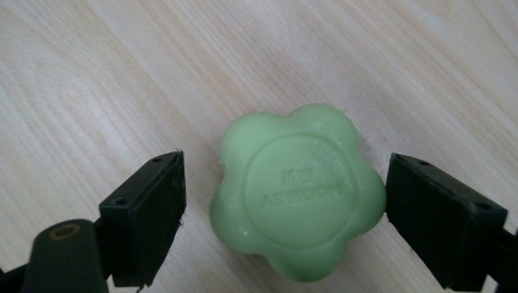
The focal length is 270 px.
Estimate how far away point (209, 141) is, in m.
0.125
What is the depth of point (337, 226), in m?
0.090
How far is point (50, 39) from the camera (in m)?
0.125
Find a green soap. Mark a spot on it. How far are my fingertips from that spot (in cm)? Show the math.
Where the fingertips would meet: pixel (279, 166), depth ≈ 11.2 cm
Green soap: pixel (299, 199), depth ≈ 8.9 cm
Forward = object depth - fingertip depth = 8.9 - 11.2 = -2.3 cm
Right of the fingertips ≈ 0.5 cm
Down from the fingertips ≈ 0.9 cm
Distance = √(forward² + right² + down²) = √((-2.3)² + 0.5² + 0.9²) = 2.5 cm
